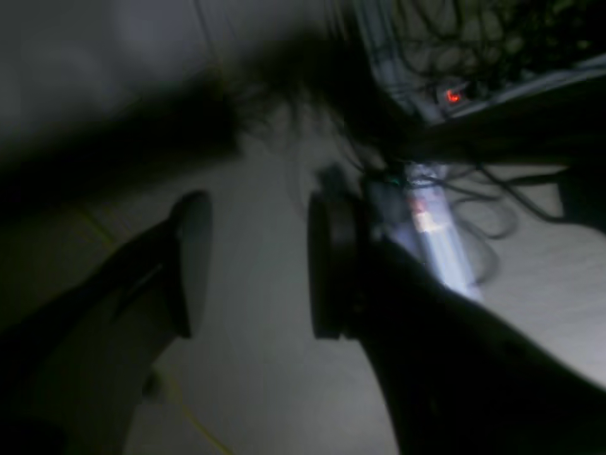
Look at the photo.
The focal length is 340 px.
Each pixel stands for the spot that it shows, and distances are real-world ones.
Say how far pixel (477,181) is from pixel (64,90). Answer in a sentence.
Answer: The segment joining pixel (477,181) and pixel (64,90) has a length of 16.3 centimetres.
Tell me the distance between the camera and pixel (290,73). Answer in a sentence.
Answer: From the lens, pixel (290,73) is about 12.6 centimetres away.
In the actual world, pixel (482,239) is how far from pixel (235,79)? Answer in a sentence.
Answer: Pixel (482,239) and pixel (235,79) sit about 11.2 centimetres from each other.
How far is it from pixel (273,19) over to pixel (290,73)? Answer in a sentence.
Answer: A straight line from pixel (273,19) to pixel (290,73) would be 1.9 centimetres long.
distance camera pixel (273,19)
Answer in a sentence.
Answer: Pixel (273,19) lies at roughly 12.1 centimetres from the camera.
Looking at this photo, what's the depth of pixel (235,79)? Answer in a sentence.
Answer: Pixel (235,79) sits 12.6 centimetres from the camera.
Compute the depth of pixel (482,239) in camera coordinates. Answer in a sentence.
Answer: Looking through the camera, pixel (482,239) is about 13.8 centimetres away.
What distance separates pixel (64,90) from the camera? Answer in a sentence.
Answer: The range from the camera to pixel (64,90) is 12.5 centimetres.
